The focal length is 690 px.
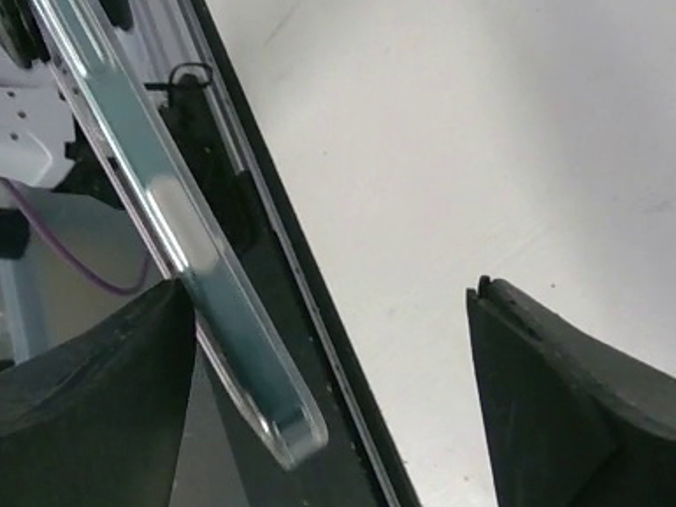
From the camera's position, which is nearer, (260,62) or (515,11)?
(515,11)

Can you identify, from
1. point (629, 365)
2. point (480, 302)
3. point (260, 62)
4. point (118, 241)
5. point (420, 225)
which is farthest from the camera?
point (118, 241)

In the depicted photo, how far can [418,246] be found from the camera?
18.00 inches

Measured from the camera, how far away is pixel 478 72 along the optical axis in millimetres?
430

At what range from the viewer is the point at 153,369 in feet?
0.371

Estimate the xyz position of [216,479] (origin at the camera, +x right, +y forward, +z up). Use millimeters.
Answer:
(-102, 590, -190)

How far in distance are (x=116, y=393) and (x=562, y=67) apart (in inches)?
14.16

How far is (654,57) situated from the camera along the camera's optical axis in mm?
355

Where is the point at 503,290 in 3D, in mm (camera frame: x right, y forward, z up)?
(32, 132, -7)

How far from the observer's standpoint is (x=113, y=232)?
0.737 m

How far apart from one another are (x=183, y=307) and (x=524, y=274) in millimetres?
302

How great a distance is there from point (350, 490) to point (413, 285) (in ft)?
0.497

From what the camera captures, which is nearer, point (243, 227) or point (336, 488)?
point (336, 488)

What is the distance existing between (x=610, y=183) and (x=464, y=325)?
0.123m

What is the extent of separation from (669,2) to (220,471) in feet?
1.575

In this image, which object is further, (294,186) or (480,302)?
(294,186)

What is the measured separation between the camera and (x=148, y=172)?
0.395ft

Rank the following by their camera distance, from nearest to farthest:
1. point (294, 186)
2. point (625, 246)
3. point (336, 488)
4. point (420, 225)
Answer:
point (625, 246) → point (420, 225) → point (336, 488) → point (294, 186)

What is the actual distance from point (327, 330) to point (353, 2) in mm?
249

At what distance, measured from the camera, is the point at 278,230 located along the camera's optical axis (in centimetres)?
56.1

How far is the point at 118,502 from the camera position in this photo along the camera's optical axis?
0.317 ft

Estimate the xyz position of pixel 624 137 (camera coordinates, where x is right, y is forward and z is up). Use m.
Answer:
(0.155, 0.364, 0.063)

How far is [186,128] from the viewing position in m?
0.633
